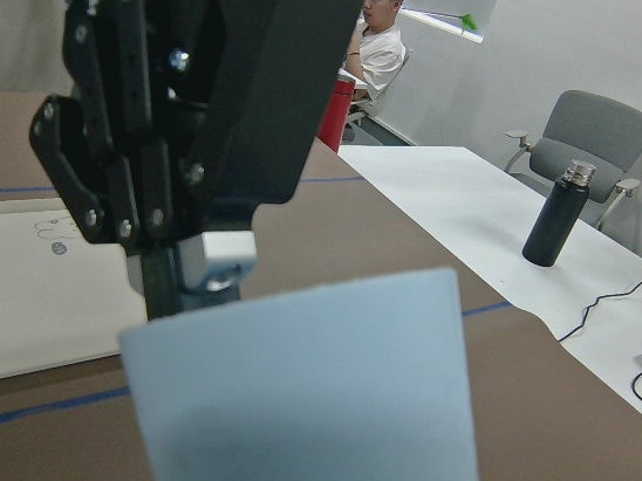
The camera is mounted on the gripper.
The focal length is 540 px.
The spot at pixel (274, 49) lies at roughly 12.6 cm from the camera.
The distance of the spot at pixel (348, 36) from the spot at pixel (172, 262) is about 7.8 cm.
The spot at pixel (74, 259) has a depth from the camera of 65.9 cm.
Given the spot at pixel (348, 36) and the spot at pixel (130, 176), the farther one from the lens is the spot at pixel (130, 176).
